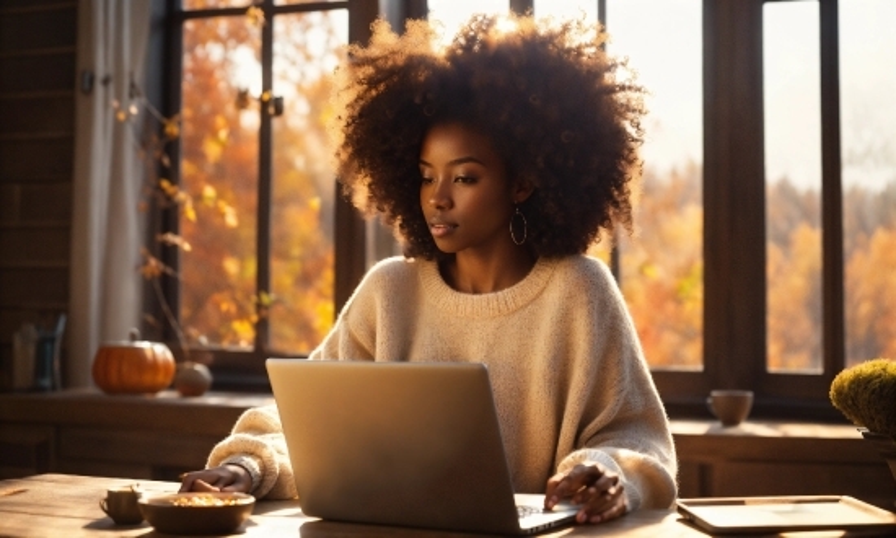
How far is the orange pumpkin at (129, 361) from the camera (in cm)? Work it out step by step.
Edge pixels: (92, 366), (175, 366)
Actual span ~ 25.4 cm
Apparent span = 175 - 92 = 83 px
Focal length ~ 1180 px
Distance from the camera = focal length * actual span / apparent span = 1180 * 25.4 / 83 = 361.1 cm
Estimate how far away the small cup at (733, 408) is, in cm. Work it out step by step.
Edge pixels: (707, 401), (753, 401)
Actual span ~ 11.9 cm
Apparent span = 753 - 707 = 46 px
Distance from the camera = focal length * actual span / apparent span = 1180 * 11.9 / 46 = 305.3 cm
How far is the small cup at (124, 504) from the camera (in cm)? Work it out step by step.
Edge pixels: (100, 504), (138, 504)
Actual span ~ 5.3 cm
Apparent span = 138 - 100 = 38 px
Distance from the camera = focal length * actual span / apparent span = 1180 * 5.3 / 38 = 164.6 cm
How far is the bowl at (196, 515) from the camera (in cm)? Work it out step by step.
Edge pixels: (139, 507), (254, 507)
Actual span ~ 15.4 cm
Apparent span = 254 - 139 = 115 px
Distance from the camera = focal length * actual span / apparent span = 1180 * 15.4 / 115 = 158.0 cm
